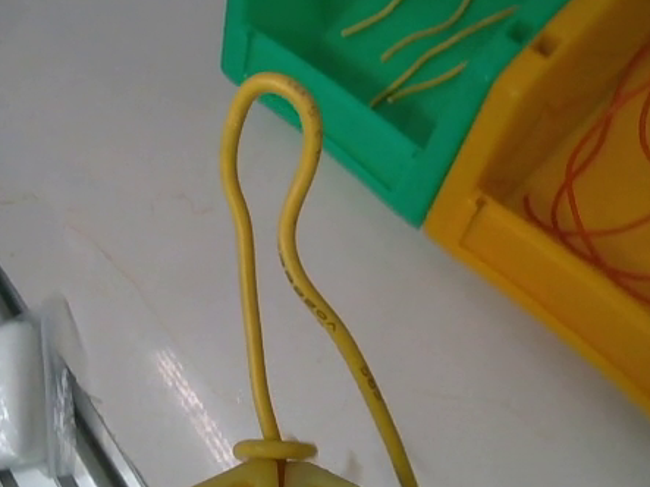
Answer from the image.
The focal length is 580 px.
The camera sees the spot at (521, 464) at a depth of 22.1 cm.
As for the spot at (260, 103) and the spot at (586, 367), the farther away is the spot at (260, 103).
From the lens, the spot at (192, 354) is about 26.6 cm away.
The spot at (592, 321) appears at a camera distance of 19.3 cm.
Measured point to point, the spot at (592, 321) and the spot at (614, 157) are 7.9 cm apart.
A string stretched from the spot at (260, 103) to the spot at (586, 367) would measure 18.9 cm.
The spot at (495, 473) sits 22.2 cm from the camera.
